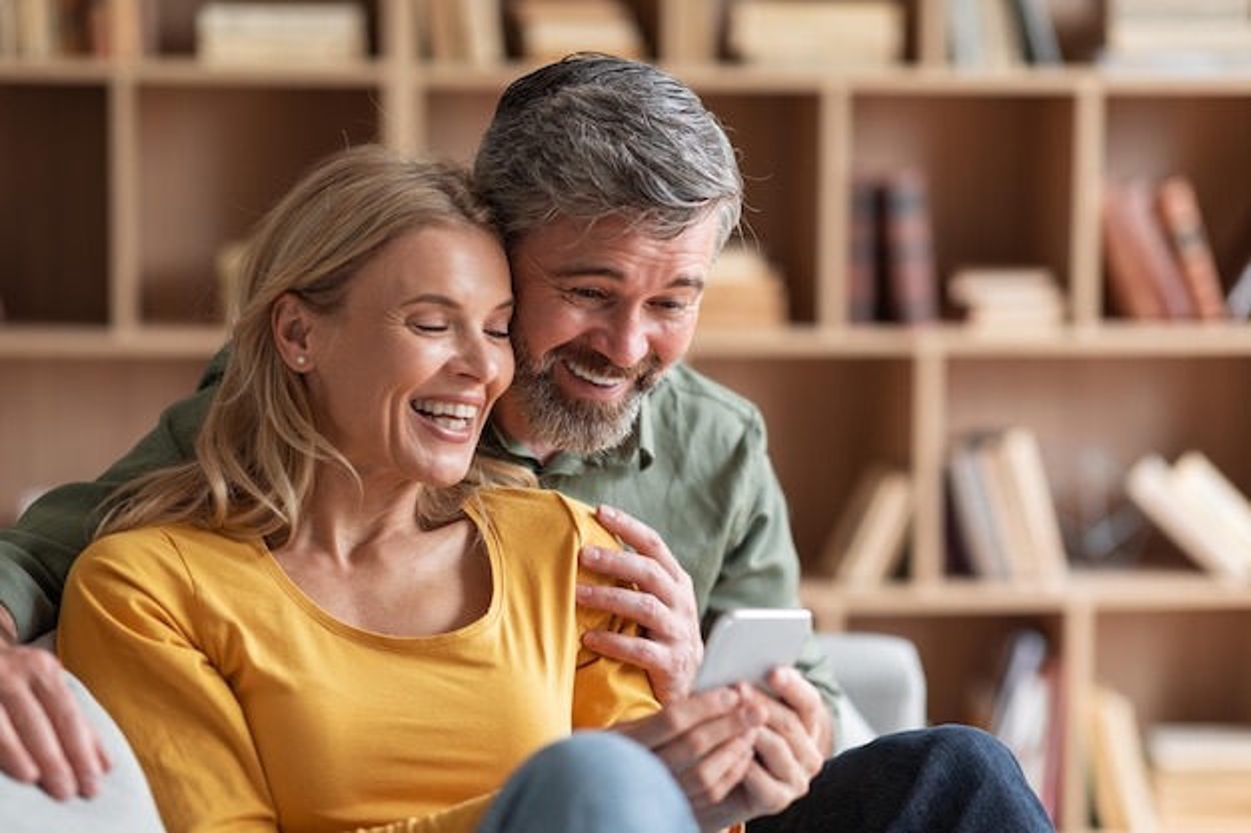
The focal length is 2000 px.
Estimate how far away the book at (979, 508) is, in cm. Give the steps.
Edge pixels: (969, 434), (988, 578)
Real span ≈ 25.5 cm
Apparent span = √((988 − 969)² + (578 − 434)²) = 145 px
Distance from the camera = focal length × real span ÷ apparent span = 2000 × 25.5 ÷ 145 = 351.7 cm
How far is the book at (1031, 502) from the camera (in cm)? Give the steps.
Edge pixels: (1010, 429), (1053, 577)
Real span ≈ 26.9 cm
Apparent span = √((1053 − 1010)² + (577 − 429)²) = 154 px
Distance from the camera = focal length × real span ÷ apparent span = 2000 × 26.9 ÷ 154 = 349.4 cm
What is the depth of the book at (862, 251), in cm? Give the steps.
Edge pixels: (864, 181), (864, 322)
Real span ≈ 24.8 cm
Apparent span = 322 − 181 = 141 px
Distance from the camera = focal length × real span ÷ apparent span = 2000 × 24.8 ÷ 141 = 351.8 cm
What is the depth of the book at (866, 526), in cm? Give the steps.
Edge pixels: (900, 470), (849, 585)
Real span ≈ 22.0 cm
Apparent span = √((900 − 849)² + (585 − 470)²) = 126 px
Distance from the camera = focal length × real span ÷ apparent span = 2000 × 22.0 ÷ 126 = 349.2 cm
